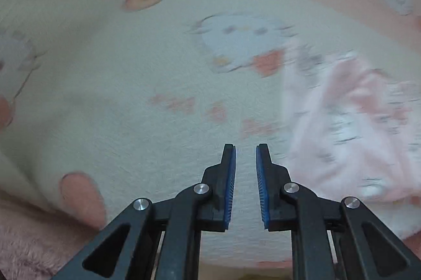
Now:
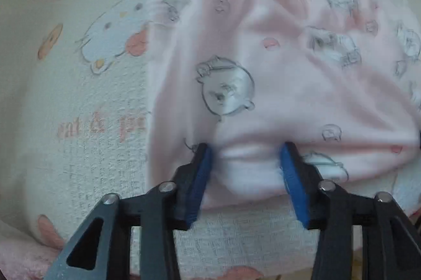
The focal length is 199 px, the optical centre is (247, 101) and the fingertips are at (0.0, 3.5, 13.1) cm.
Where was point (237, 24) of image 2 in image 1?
[347, 92]
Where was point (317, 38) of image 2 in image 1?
[382, 117]
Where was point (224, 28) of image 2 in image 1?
[339, 91]
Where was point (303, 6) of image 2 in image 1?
[379, 97]
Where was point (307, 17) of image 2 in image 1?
[379, 103]
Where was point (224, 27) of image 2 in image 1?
[340, 90]
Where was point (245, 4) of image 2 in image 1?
[355, 82]
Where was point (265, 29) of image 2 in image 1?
[361, 102]
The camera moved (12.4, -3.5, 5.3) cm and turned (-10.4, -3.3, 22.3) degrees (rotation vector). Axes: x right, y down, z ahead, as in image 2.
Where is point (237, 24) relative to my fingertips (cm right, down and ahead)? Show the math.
In image 1: (347, 92)
Lens distortion: too large to triangulate
Depth ≈ 14.4 cm
Right of the camera ≈ -0.8 cm
Down from the camera ≈ -5.9 cm
Offset = (right, down, depth) - fingertips = (-0.8, -5.9, 14.4) - (0.0, 3.5, 13.1) = (-0.8, -9.4, 1.3) cm
Would closing now pinch that exact spot? no
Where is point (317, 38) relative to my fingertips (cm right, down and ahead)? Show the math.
In image 1: (382, 117)
Lens distortion: too large to triangulate
Depth ≈ 14.2 cm
Right of the camera ≈ 5.5 cm
Down from the camera ≈ -4.9 cm
Offset = (right, down, depth) - fingertips = (5.5, -4.9, 14.2) - (0.0, 3.5, 13.1) = (5.5, -8.4, 1.1) cm
Would closing now pinch that exact spot? no
